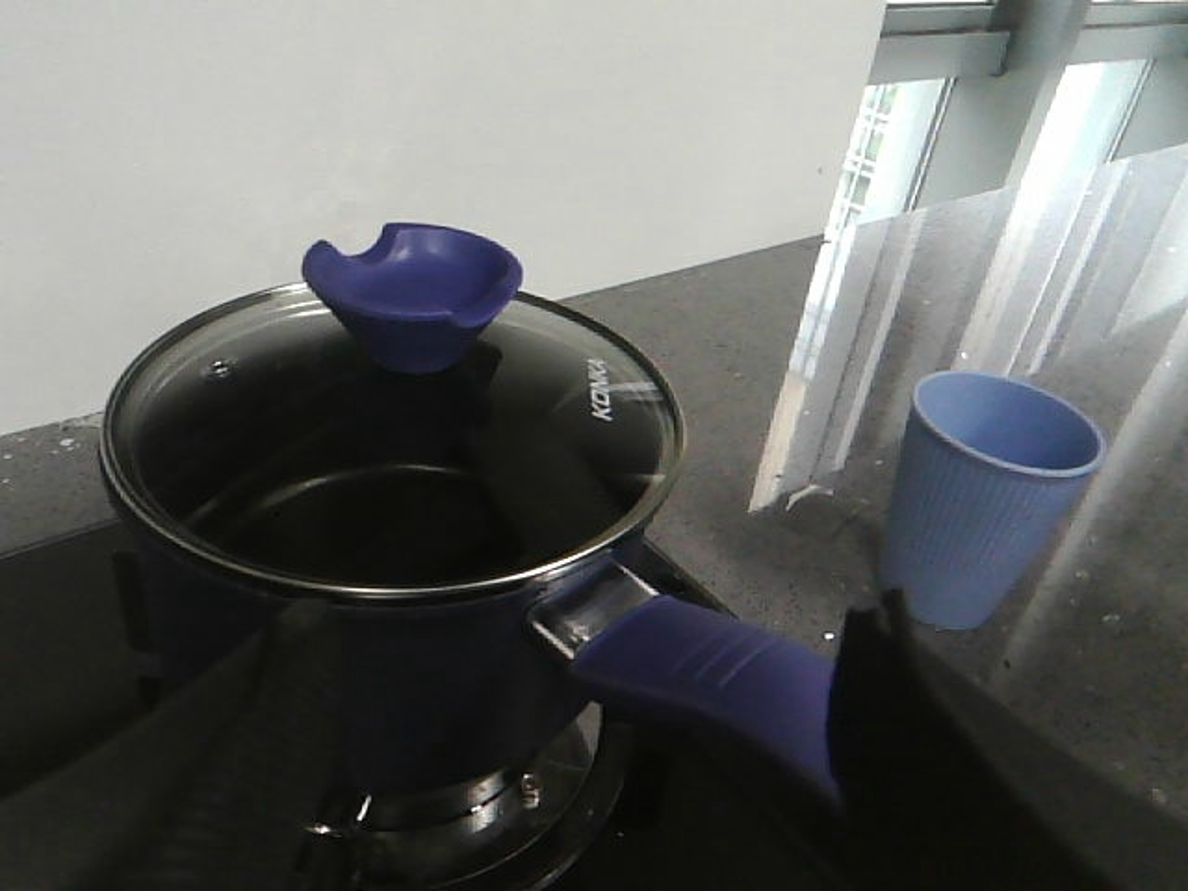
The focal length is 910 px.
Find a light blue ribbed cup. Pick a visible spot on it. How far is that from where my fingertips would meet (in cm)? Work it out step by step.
Where the fingertips would meet: pixel (592, 668), depth: about 11.6 cm
Light blue ribbed cup: pixel (984, 524), depth: about 39.2 cm
Ahead = object depth - fingertip depth = 39.2 - 11.6 = 27.6 cm
Right of the fingertips: about 16.6 cm
Down from the fingertips: about 1.6 cm
Straight-line distance = sqrt(ahead^2 + right^2 + down^2) = sqrt(27.6^2 + 16.6^2 + 1.6^2) = 32.2 cm
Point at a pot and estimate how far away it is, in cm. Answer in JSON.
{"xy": [242, 453], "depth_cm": 25.2}
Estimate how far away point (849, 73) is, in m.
0.776
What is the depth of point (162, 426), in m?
0.259
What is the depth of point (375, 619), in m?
0.216
